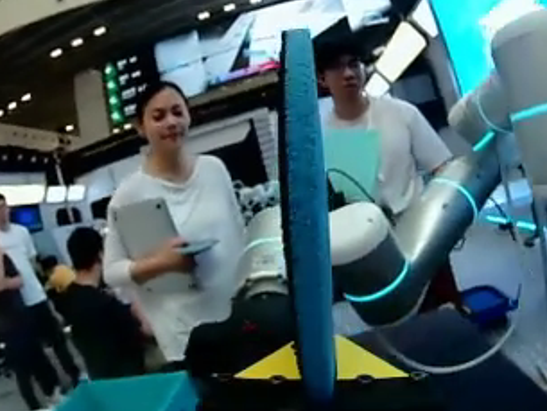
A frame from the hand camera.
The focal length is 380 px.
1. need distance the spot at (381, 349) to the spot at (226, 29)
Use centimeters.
679.9
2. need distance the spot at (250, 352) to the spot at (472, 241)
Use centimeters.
424.4
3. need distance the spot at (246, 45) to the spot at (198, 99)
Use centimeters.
136.4
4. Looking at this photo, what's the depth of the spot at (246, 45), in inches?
259.1
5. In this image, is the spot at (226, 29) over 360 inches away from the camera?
No
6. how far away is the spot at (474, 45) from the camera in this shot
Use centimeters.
112.1
